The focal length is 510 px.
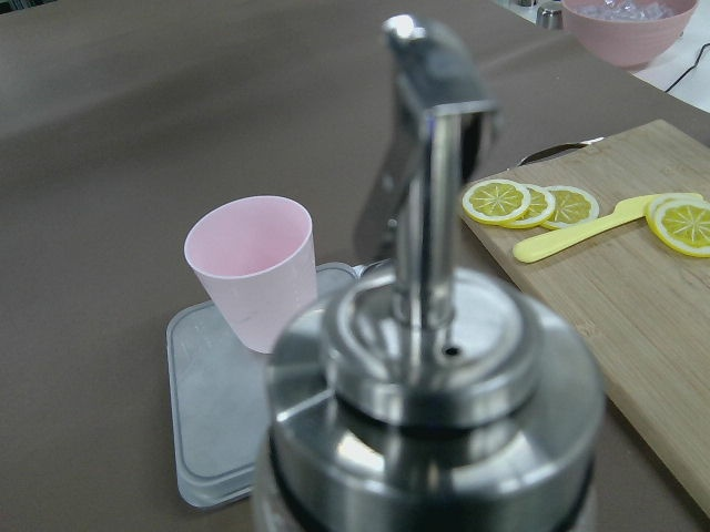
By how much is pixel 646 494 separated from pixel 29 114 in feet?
2.853

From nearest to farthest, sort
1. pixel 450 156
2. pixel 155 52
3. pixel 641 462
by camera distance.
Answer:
pixel 450 156, pixel 641 462, pixel 155 52

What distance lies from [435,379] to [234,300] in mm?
201

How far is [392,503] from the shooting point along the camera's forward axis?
0.346 feet

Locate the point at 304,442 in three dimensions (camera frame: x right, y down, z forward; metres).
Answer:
(-0.012, 0.040, 0.114)

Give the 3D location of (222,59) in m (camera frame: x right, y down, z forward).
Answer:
(-0.211, -0.324, 0.810)

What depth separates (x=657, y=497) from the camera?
28.8 centimetres

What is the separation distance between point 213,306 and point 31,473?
16.2 centimetres

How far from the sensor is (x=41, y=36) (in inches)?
39.49

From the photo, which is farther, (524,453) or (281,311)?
(281,311)

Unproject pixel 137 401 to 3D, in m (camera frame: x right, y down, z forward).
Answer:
(-0.161, 0.101, 0.376)

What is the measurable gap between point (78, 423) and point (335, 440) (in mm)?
331

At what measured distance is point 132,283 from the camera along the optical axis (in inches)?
18.41

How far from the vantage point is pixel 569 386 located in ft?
0.394

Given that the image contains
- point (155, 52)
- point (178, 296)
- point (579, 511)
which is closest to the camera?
point (579, 511)

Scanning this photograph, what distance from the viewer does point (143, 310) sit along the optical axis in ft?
1.446

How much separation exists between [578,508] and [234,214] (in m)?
0.263

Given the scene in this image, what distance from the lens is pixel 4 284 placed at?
48.9cm

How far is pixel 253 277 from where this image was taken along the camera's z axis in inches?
10.87

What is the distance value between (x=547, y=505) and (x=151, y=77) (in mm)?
845

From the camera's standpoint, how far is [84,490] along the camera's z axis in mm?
332

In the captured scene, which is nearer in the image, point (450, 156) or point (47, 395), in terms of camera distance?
point (450, 156)
